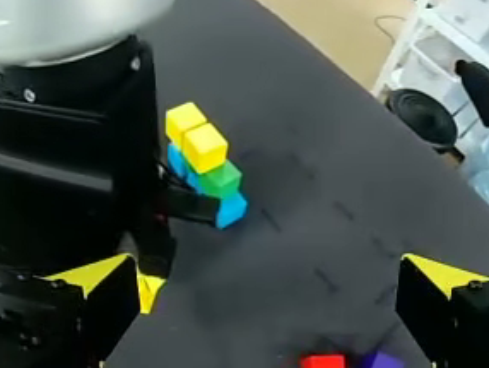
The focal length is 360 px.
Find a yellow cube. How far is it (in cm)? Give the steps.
Position in the image: (204, 144)
Opposite edges: (195, 129), (214, 167)
Apparent size = sqrt((214 - 195)^2 + (167 - 129)^2) = 42 px
Actual size ≈ 4.0 cm
Depth = focal length * actual size / apparent size = 360 * 4.0 / 42 = 34.3 cm
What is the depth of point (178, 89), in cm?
49.0
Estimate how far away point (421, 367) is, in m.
0.300
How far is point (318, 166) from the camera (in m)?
0.460
